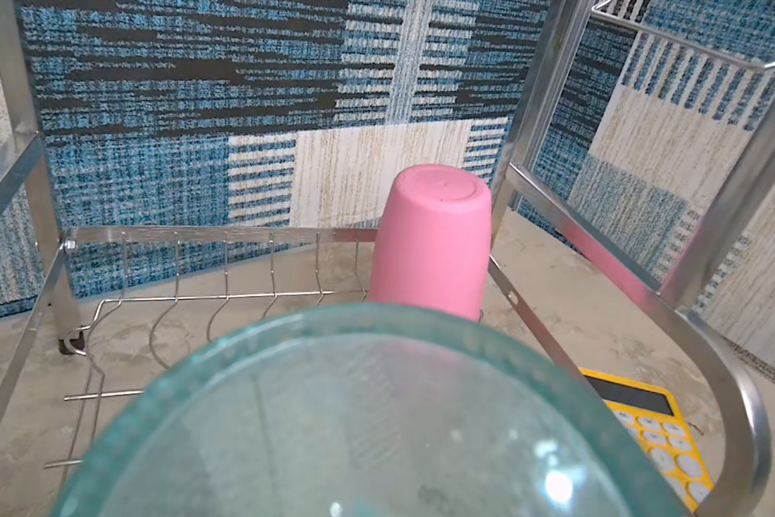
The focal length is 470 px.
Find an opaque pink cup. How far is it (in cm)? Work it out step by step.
Position in the image: (429, 264)
Edge pixels: (378, 229), (489, 248)
Apparent size = √((489 - 378)² + (248 - 229)²) = 113 px
True size ≈ 6.7 cm
Distance = focal length × true size / apparent size = 470 × 6.7 / 113 = 27.9 cm
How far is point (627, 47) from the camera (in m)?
0.553
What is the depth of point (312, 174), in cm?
49.5
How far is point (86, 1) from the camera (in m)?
0.314
